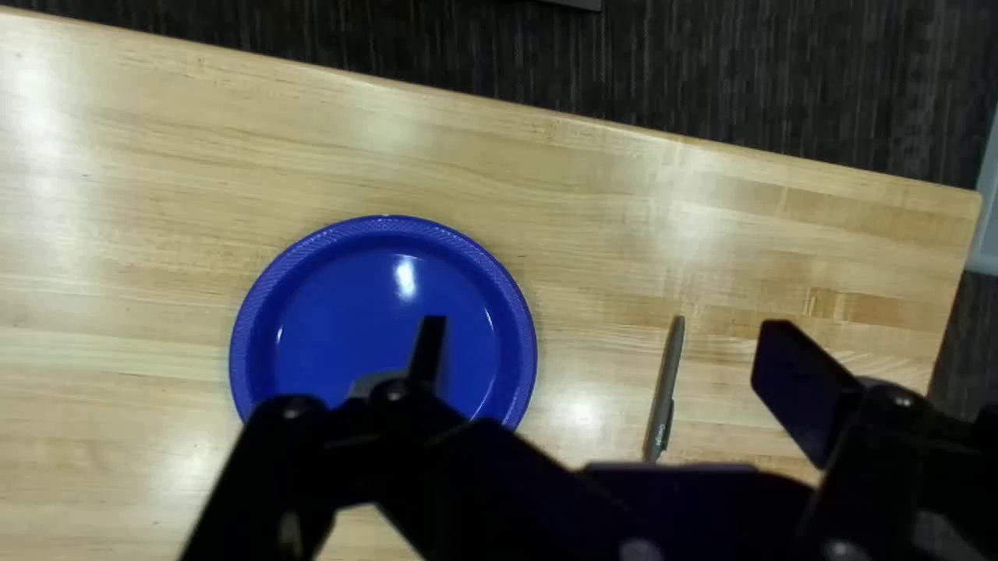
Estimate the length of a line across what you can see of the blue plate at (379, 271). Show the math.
Physical size: about 21.0 cm
Opposite edges: (237, 315), (533, 324)
Size in pixels = sqrt((533 - 237)^2 + (324 - 315)^2) = 296 px
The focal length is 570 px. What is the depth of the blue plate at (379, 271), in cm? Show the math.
Depth = focal length * physical size / size in pixels = 570 * 21.0 / 296 = 40.4 cm
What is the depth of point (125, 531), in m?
0.434
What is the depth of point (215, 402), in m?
0.429
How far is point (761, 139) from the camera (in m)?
1.554
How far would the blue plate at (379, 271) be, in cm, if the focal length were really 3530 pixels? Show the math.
Depth = focal length * physical size / size in pixels = 3530 * 21.0 / 296 = 250.4 cm
